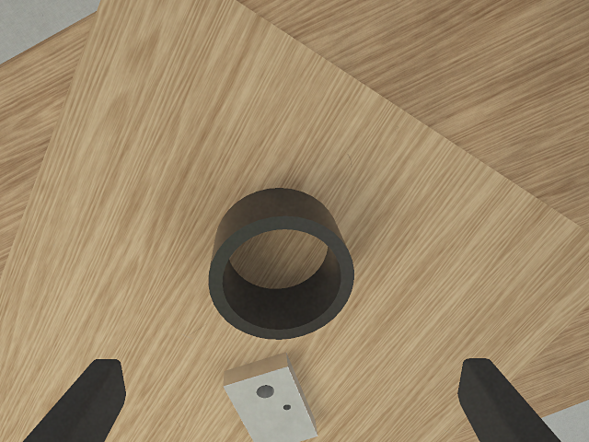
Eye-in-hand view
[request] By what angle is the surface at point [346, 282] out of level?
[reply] roughly 0°
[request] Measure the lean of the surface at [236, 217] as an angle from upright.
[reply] roughly 0°
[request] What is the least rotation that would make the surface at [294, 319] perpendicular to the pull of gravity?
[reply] roughly 90°
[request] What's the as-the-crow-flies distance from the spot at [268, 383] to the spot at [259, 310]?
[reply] roughly 9 cm
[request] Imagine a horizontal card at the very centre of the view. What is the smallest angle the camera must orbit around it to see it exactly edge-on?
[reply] roughly 64°
